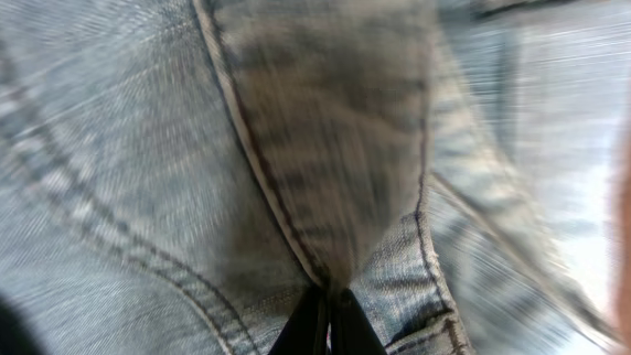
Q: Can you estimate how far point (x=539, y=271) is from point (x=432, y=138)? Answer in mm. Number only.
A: 69
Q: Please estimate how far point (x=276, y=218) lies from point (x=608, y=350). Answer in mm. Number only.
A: 146
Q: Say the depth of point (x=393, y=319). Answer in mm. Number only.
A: 130
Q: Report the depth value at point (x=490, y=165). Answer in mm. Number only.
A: 120
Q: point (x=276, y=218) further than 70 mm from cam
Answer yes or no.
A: yes
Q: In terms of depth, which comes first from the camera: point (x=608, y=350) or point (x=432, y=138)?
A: point (x=432, y=138)
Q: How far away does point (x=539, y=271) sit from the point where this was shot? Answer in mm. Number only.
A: 132
